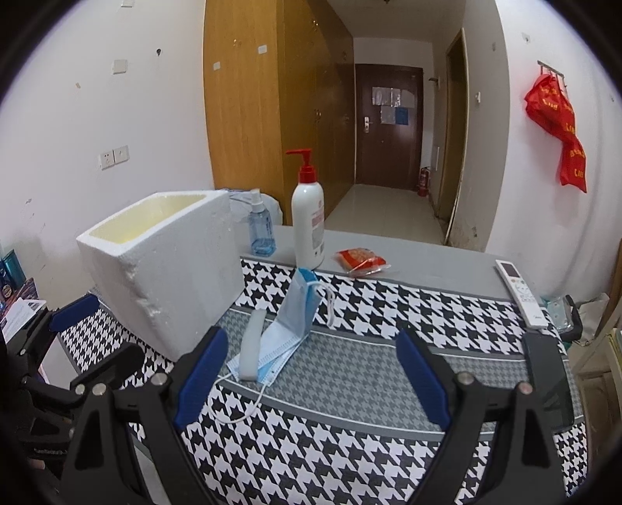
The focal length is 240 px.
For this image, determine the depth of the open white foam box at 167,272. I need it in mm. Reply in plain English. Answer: In this image, the depth of the open white foam box at 167,272 is roughly 216mm.
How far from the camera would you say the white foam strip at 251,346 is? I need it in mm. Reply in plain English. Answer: In this image, the depth of the white foam strip at 251,346 is roughly 260mm.
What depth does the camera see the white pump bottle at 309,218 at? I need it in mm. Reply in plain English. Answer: Looking through the camera, the white pump bottle at 309,218 is about 357mm away.
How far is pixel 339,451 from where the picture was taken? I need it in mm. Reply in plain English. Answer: The z-distance from the camera to pixel 339,451 is 166mm.
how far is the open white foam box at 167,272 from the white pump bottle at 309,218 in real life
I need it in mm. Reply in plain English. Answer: The distance of the white pump bottle at 309,218 from the open white foam box at 167,272 is about 218mm.
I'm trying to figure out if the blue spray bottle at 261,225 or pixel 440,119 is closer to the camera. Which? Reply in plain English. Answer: In the depth comparison of the blue spray bottle at 261,225 and pixel 440,119, the closer one is the blue spray bottle at 261,225.
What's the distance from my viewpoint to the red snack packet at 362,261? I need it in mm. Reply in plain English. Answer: The estimated depth of the red snack packet at 362,261 from the camera is 384mm.
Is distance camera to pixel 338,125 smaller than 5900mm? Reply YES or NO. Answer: YES
